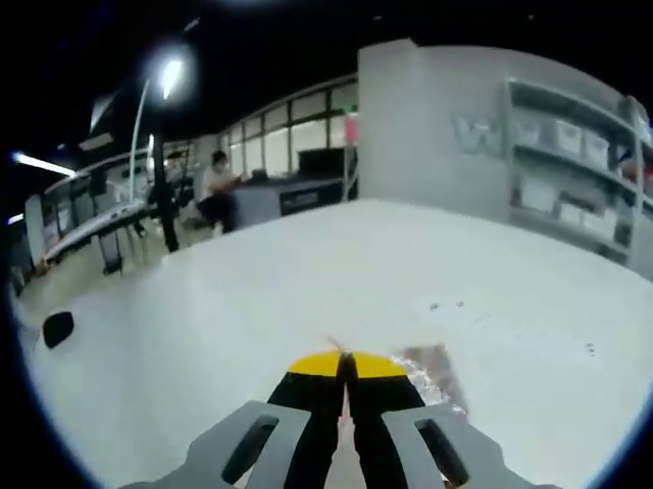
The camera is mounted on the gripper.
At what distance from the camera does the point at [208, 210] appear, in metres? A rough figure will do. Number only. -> 2.12
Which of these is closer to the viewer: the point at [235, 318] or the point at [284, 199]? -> point at [235, 318]
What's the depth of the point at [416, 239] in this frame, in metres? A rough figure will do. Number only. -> 0.45
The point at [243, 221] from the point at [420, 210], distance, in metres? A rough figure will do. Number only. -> 1.99
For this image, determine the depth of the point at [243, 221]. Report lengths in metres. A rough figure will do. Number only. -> 2.18
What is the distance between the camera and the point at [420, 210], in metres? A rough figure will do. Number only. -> 0.76
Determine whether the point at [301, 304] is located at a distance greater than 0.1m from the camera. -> yes
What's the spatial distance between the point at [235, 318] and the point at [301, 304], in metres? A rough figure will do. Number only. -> 0.08
